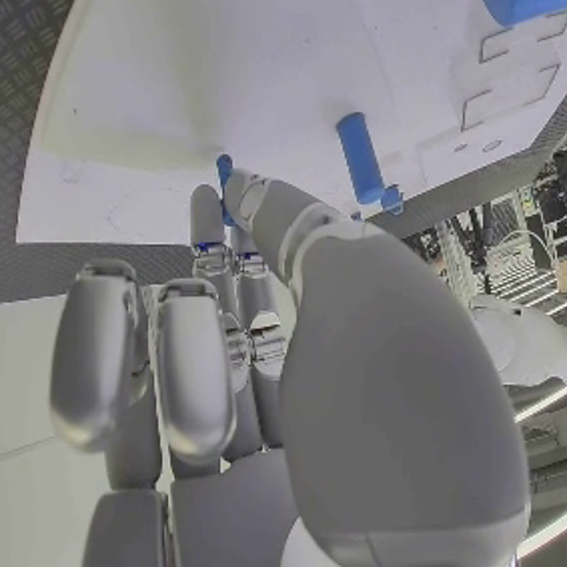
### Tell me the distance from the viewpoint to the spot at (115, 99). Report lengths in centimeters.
8.7

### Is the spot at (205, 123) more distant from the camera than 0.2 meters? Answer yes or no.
no

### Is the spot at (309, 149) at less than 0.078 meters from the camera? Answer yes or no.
no

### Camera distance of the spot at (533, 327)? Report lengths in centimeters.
31.0

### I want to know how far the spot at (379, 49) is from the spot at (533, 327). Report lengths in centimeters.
43.6

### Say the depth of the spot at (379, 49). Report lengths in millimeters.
97

